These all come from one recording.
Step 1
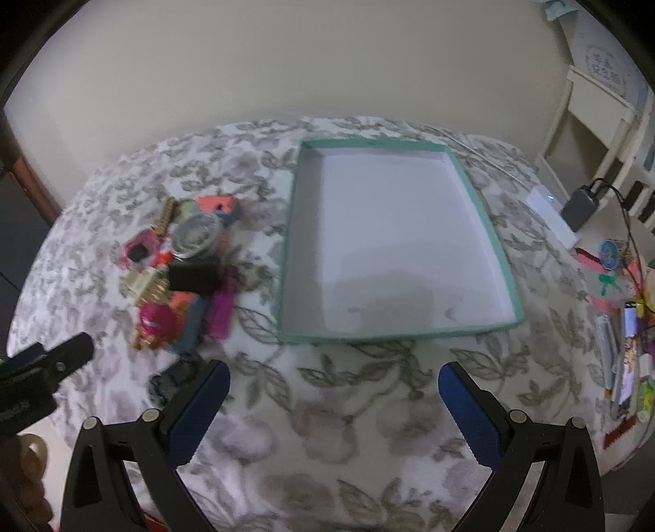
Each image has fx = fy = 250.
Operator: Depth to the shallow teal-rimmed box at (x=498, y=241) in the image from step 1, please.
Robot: Roughly 23.5 centimetres from the viewpoint.
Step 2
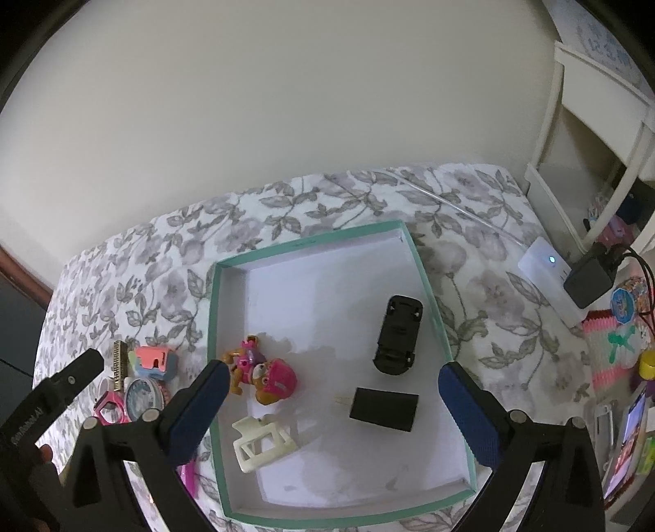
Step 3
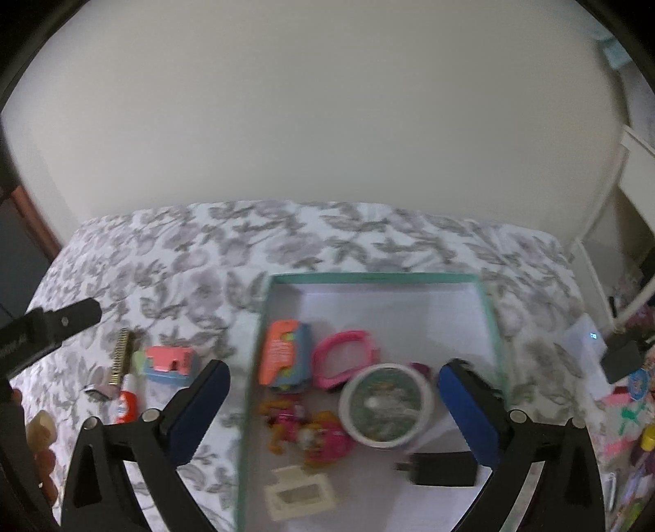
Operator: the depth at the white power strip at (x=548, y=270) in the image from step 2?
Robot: The white power strip at (x=548, y=270) in the image from step 2 sits about 21.3 centimetres away.
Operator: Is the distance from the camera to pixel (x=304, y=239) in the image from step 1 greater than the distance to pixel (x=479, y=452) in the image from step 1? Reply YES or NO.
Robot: YES
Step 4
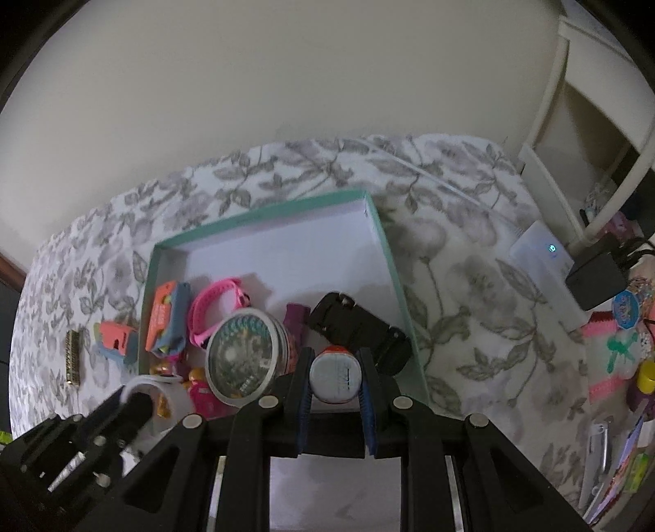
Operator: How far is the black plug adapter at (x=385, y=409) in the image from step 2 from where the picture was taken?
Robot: I'd say 17.6 centimetres.
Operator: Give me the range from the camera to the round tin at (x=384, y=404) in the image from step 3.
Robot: Roughly 17.7 centimetres.
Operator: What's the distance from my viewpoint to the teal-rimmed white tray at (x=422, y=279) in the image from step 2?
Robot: I'd say 24.4 centimetres.
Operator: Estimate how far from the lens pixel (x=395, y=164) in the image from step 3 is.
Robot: It's roughly 33.4 centimetres from the lens.
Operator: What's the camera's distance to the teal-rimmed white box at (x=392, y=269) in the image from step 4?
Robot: Its depth is about 18.8 centimetres.
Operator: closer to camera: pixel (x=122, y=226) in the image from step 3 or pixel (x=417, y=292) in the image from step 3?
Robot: Closer: pixel (x=417, y=292) in the image from step 3
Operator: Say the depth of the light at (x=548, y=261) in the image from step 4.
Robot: About 17.5 centimetres.
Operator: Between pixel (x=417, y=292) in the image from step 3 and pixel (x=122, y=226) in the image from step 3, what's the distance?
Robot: approx 62.0 centimetres
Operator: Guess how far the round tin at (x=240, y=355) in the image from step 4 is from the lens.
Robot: That's 16.3 centimetres.
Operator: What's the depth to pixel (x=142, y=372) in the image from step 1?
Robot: 20.8 centimetres from the camera.
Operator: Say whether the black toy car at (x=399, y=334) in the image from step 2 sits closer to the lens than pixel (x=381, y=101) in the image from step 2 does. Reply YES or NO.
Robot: YES
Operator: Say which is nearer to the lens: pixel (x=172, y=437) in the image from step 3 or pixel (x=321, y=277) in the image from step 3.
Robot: Pixel (x=172, y=437) in the image from step 3 is closest.
